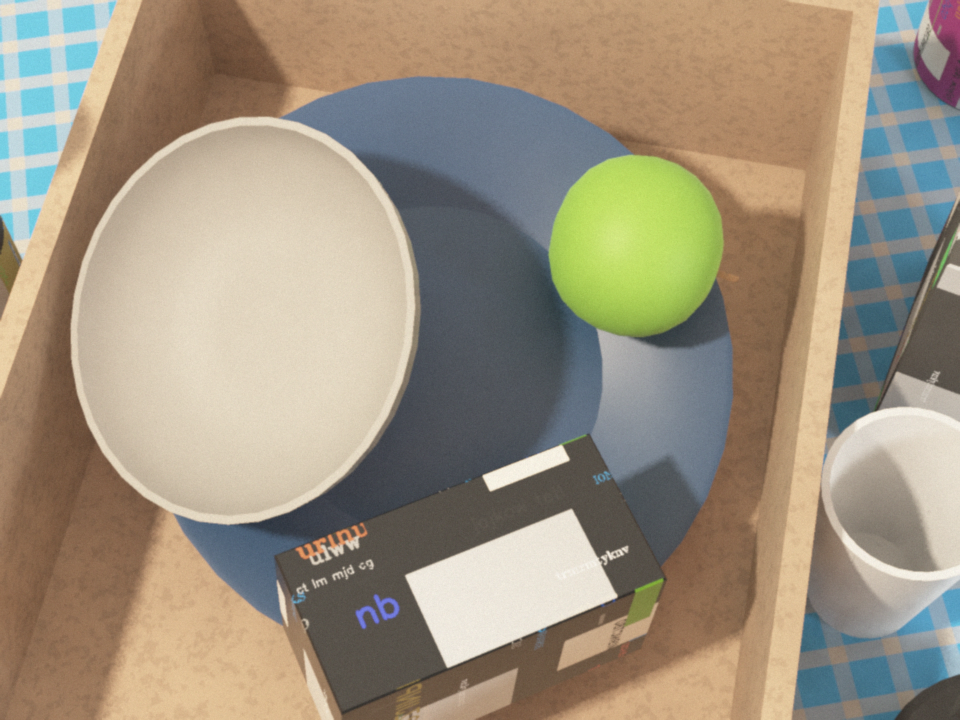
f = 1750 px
### What's the camera's distance to the box located at (472, 593)? (in centimeters) Roughly is fine.
59

### Distance of the bowl located at (244, 320) from camera < 91 cm? True or false?
True.

### Checking: how far is the spot at pixel (154, 215) from my camera right now? (in centimeters) Roughly is fine.
66

### Which is the more distant of the spot at pixel (357, 105) and the spot at pixel (357, 652)?
spot at pixel (357, 105)

### The cup located at (889, 518) is how far from the camera? (in centimeters) Roughly is fine.
71

